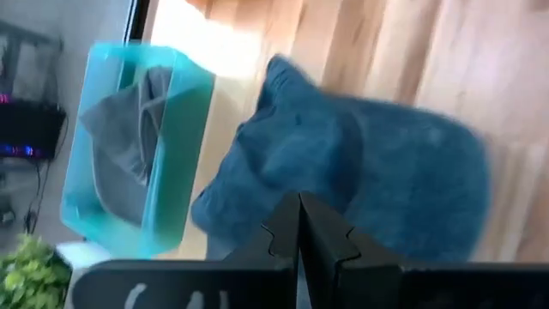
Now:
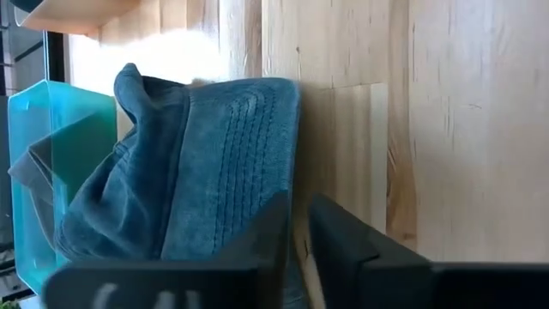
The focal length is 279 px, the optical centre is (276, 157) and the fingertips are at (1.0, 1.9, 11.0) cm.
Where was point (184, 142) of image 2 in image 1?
[366, 150]
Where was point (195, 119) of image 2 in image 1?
[373, 133]
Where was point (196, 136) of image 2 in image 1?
[380, 149]
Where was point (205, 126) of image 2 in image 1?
[388, 143]
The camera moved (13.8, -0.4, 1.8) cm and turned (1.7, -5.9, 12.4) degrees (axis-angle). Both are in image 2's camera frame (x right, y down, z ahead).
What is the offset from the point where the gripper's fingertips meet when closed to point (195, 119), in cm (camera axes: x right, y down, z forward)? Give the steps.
In image 1: (373, 133)
Lens distortion: small
With the camera's turn undone = (373, 133) rotated by (-1.7, 5.9, -12.4) degrees = (399, 116)
Disparity in x = 399 - 195 = 204 px
Pixels from centre = 399 - 276 = 123 px
Depth = (focal length * move right - pixels from centre * move ahead) / disparity = (279 * 13.8 - 123 * 1.8) / 204 = (3850.2 - 221.4) / 204 = 3628.8 / 204 = 17.8 cm
Right of the camera = (x - centre x) * depth / focal length = (195 - 276) * 17.8 / 279 = -5.2 cm
Down from the camera = (y - centre y) * depth / focal length = (119 - 157) * 17.8 / 279 = -2.4 cm
From the fingertips = (right, down, depth) - fingertips = (-5.2, -2.4, 17.8) - (1.0, 1.9, 11.0) = (-6.2, -4.3, 6.8) cm
Between the fingers? no
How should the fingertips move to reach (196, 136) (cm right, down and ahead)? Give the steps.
In image 1: (380, 149)
Lens distortion: small
With the camera's turn undone = (380, 149) rotated by (-1.7, 5.9, -12.4) degrees = (410, 131)
Disparity in x = 410 - 196 = 214 px
Pixels from centre = 410 - 276 = 134 px
Depth = (focal length * move right - pixels from centre * move ahead) / disparity = (279 * 13.8 - 134 * 1.8) / 214 = (3850.2 - 241.2) / 214 = 3609 / 214 = 16.9 cm
Right of the camera = (x - centre x) * depth / focal length = (196 - 276) * 16.9 / 279 = -4.8 cm
Down from the camera = (y - centre y) * depth / focal length = (136 - 157) * 16.9 / 279 = -1.3 cm
From the fingertips = (right, down, depth) - fingertips = (-4.8, -1.3, 16.9) - (1.0, 1.9, 11.0) = (-5.8, -3.2, 5.9) cm
Between the fingers? no
